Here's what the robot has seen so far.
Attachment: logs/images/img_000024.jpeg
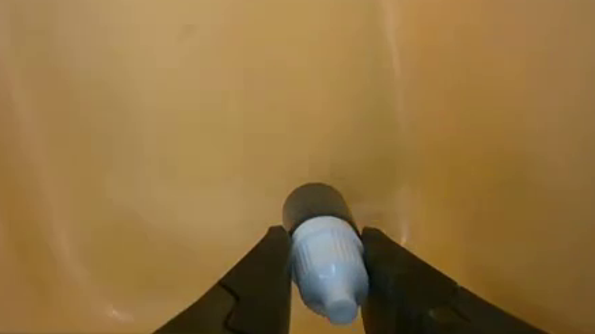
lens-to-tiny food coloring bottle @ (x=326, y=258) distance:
9.0cm
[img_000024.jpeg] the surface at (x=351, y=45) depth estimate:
11.8cm
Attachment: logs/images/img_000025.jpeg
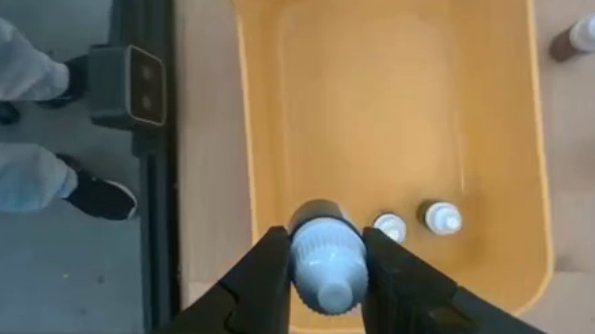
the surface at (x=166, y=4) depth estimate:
29.3cm
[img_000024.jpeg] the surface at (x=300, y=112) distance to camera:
12.2cm
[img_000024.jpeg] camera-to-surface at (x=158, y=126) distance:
12.5cm
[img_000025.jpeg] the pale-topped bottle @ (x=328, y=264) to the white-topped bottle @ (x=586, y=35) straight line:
22.7cm
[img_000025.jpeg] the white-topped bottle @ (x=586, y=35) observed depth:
23.7cm
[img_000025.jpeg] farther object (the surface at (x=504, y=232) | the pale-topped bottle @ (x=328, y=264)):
the surface at (x=504, y=232)
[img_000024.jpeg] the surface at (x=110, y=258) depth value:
13.6cm
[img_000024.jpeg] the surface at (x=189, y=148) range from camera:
12.7cm
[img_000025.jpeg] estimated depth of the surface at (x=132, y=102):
24.2cm
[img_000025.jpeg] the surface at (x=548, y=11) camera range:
27.1cm
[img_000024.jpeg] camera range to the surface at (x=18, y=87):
12.4cm
